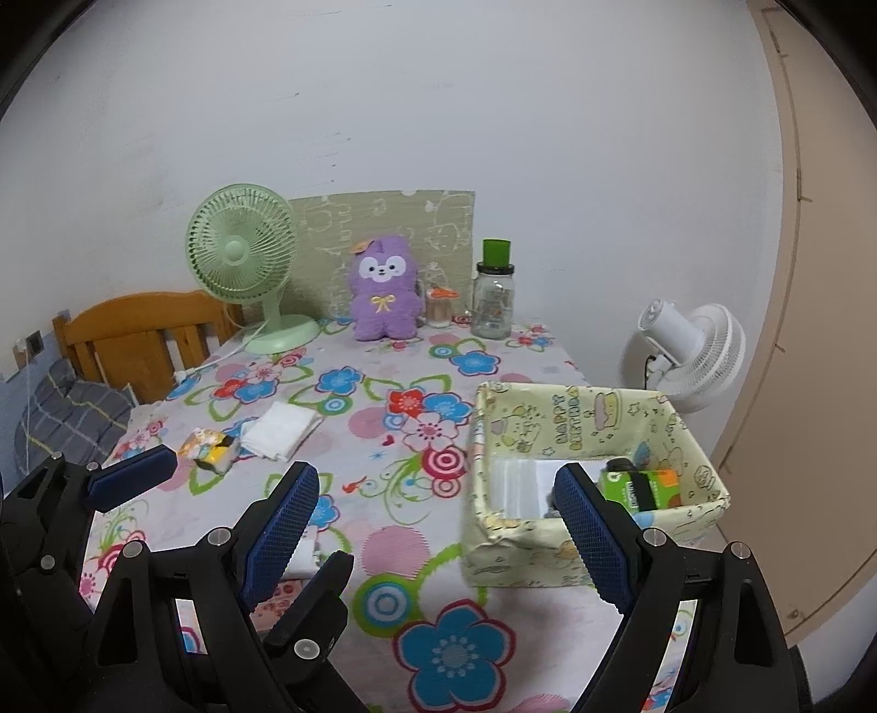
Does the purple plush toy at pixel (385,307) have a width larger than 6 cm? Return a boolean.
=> true
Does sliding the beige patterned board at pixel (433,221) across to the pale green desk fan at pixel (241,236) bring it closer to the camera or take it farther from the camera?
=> closer
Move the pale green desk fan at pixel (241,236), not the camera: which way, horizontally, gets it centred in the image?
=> right
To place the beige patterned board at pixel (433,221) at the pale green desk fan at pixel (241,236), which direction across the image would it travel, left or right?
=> left
